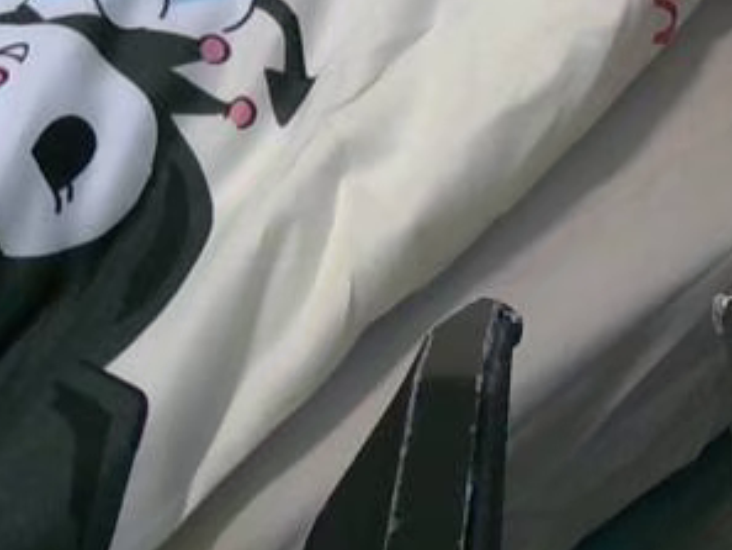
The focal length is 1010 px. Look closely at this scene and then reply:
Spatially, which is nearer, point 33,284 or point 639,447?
point 33,284

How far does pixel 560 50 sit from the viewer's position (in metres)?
0.348

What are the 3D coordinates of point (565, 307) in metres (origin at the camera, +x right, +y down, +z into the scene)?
(0.070, 0.011, 0.351)

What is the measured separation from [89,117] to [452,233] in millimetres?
116

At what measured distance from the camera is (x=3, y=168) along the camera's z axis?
1.025 ft

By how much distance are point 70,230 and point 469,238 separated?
12.1 cm

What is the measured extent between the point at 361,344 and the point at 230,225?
2.16 inches

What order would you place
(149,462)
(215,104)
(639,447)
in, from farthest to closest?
(639,447) → (215,104) → (149,462)

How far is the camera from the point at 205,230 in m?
0.321

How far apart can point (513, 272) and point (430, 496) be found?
0.911 feet

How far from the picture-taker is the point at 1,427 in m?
0.294

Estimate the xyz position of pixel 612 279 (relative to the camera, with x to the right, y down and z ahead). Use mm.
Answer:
(89, 2, 356)

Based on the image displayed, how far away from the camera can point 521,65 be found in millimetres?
345

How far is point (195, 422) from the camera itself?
0.298 m

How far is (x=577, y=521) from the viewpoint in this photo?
0.447 m

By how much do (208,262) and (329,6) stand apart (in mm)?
102

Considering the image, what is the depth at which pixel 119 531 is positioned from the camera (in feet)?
0.948

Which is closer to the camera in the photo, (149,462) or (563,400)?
(149,462)

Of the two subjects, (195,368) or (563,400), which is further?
(563,400)

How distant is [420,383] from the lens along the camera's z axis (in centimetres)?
8.9

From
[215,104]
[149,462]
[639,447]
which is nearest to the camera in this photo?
[149,462]

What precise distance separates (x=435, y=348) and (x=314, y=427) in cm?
23.3

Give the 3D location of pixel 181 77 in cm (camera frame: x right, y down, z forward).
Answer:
(-5.9, -6.4, 33.8)
